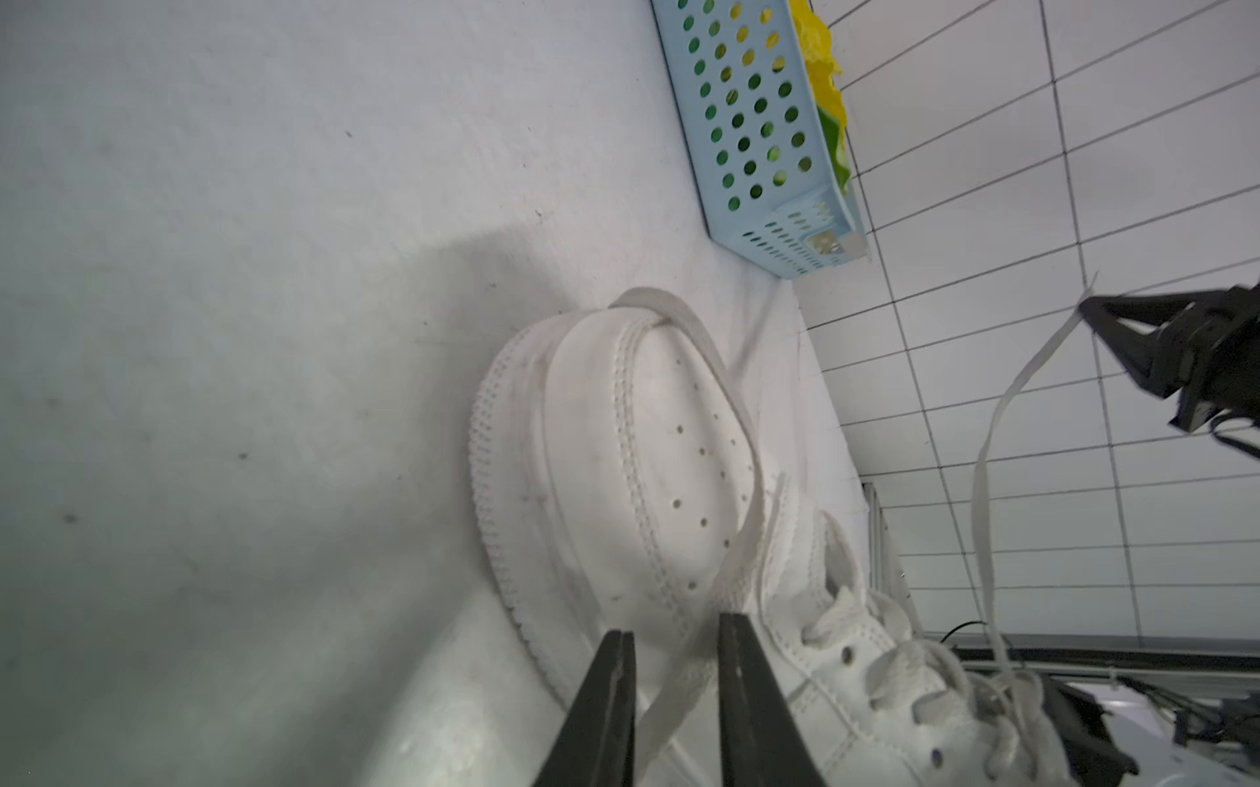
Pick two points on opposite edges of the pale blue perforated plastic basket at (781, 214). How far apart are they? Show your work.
Physical size ~ 8.0 cm
Opposite edges: (688, 147), (817, 115)
Size in the image = sqrt((817 - 688)**2 + (147 - 115)**2) = 133 px
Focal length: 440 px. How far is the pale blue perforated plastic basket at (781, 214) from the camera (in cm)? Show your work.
Depth = focal length * physical size / size in the image = 440 * 8.0 / 133 = 26.5 cm
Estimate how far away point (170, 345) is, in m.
0.07
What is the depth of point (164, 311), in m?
0.07
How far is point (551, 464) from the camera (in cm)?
9.3
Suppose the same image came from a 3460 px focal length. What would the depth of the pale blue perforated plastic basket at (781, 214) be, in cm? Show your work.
Depth = focal length * physical size / size in the image = 3460 * 8.0 / 133 = 208.1 cm
